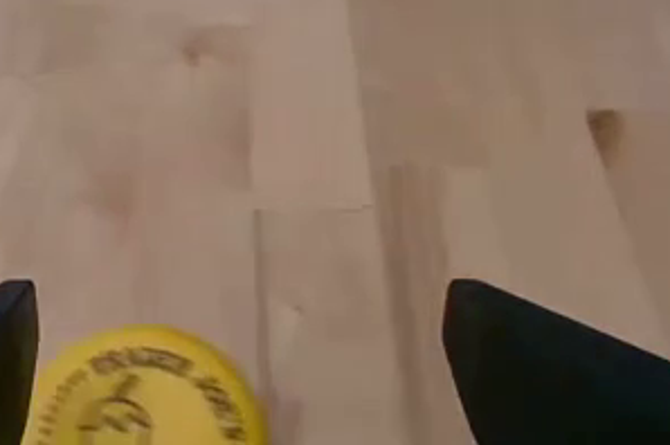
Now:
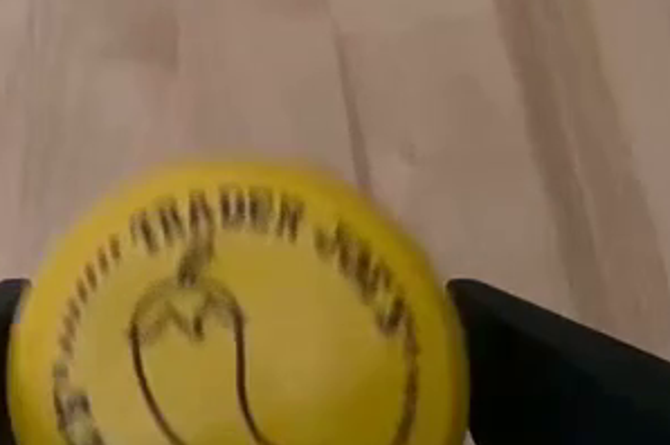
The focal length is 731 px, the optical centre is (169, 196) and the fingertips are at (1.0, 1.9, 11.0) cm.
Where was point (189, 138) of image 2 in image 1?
[133, 276]
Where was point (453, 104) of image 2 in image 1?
[335, 273]
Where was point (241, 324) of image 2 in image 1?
[149, 429]
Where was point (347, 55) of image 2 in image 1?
[261, 225]
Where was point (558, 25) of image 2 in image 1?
[420, 224]
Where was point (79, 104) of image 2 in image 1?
[50, 237]
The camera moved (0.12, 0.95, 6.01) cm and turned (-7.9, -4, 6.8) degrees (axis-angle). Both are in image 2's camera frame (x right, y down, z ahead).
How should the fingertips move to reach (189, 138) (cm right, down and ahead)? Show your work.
Same point in image 1: (133, 276)
Lens distortion: small
Without the rotation = (133, 276) rotated by (7.9, 4, -6.8) degrees = (188, 176)
Shift in y = 176 - 138 = 38 px
Pixels from centre = 176 - 196 = -20 px
Depth = (focal length * move down - pixels from centre * move ahead) / shift = (731 * 0.95 - (-20) * 6.01) / 38 = (694.45 - (-120.2)) / 38 = 814.65 / 38 = 21.4 cm
Right of the camera = (x - centre x) * depth / focal length = (189 - 169) * 21.4 / 731 = 0.6 cm
Down from the camera = (y - centre y) * depth / focal length = (138 - 196) * 21.4 / 731 = -1.7 cm
Offset = (right, down, depth) - fingertips = (0.6, -1.7, 21.4) - (1.0, 1.9, 11.0) = (-0.4, -3.6, 10.4) cm
Between the fingers? no
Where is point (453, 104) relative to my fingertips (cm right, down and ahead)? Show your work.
Same point in image 1: (335, 273)
Lens distortion: small
Without the rotation = (335, 273) rotated by (7.9, 4, -6.8) degrees = (391, 149)
Shift in x = 391 - 453 = -62 px
Pixels from centre = 391 - 169 = 222 px
Depth = (focal length * move right - pixels from centre * move ahead) / shift = (731 * 0.12 - 222 * 6.01) / (-62) = (87.72 - 1334.22) / (-62) = -1246.5 / (-62) = 20.1 cm
Right of the camera = (x - centre x) * depth / focal length = (453 - 169) * 20.1 / 731 = 7.8 cm
Down from the camera = (y - centre y) * depth / focal length = (104 - 196) * 20.1 / 731 = -2.5 cm
Offset = (right, down, depth) - fingertips = (7.8, -2.5, 20.1) - (1.0, 1.9, 11.0) = (6.8, -4.4, 9.1) cm
Between the fingers? no
